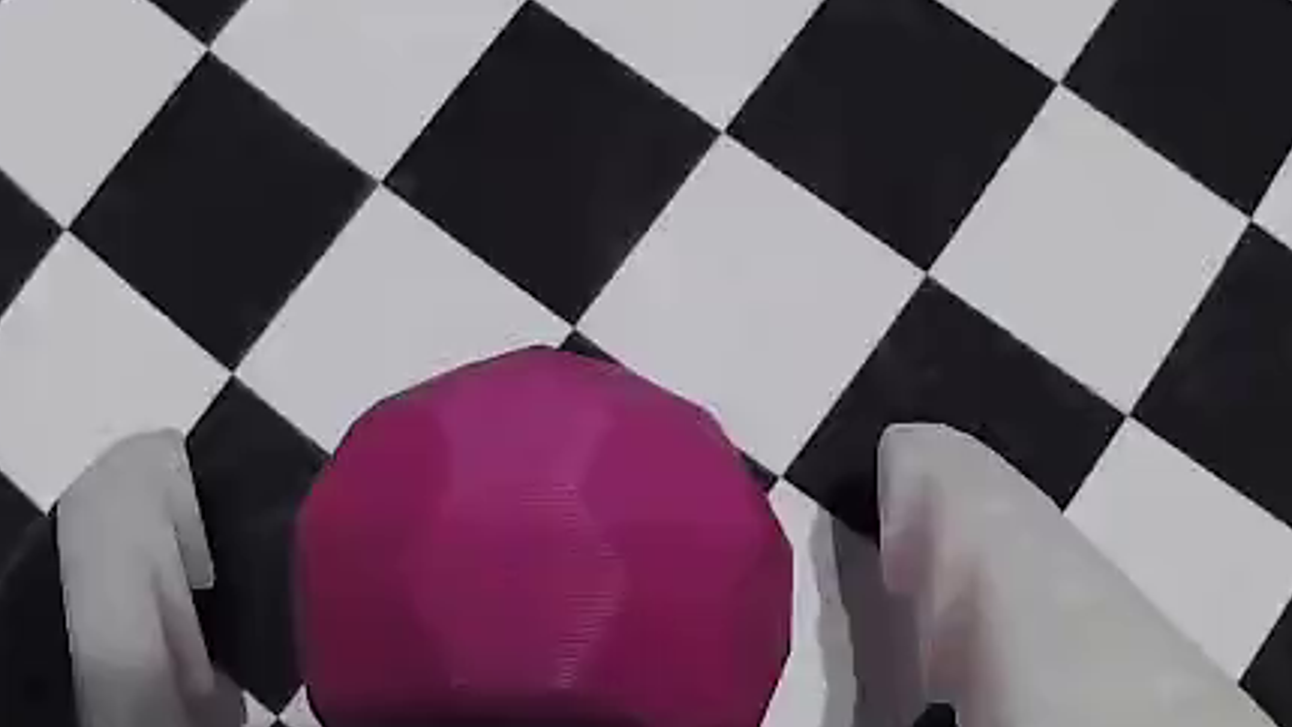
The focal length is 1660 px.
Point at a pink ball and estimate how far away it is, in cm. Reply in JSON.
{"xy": [548, 560], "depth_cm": 9.4}
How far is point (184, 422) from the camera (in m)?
0.127
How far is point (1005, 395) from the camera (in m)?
0.129
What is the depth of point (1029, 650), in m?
0.088
